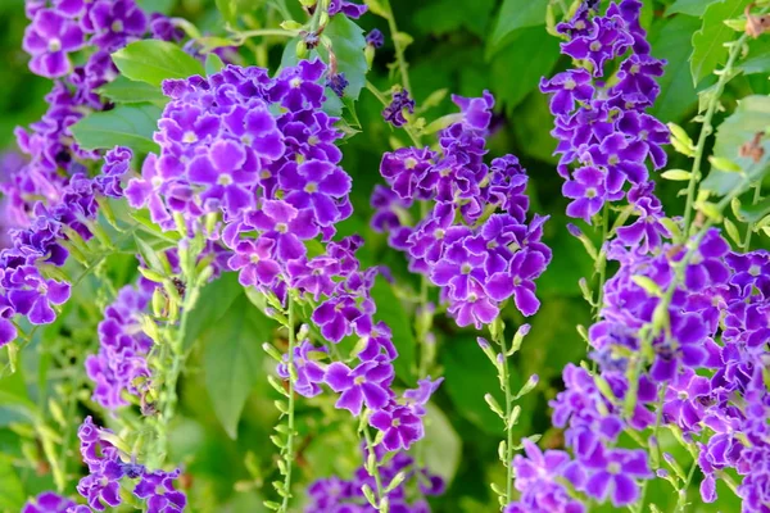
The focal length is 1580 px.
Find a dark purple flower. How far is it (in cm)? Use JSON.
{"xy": [361, 385], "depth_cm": 38.0}
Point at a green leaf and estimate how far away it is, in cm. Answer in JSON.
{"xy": [234, 359], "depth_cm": 46.4}
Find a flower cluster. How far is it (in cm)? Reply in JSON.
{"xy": [276, 214], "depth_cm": 35.4}
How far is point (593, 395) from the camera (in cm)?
32.1
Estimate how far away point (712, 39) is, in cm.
38.8
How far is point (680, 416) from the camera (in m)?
0.376
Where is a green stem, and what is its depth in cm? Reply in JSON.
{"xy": [707, 132], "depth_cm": 34.7}
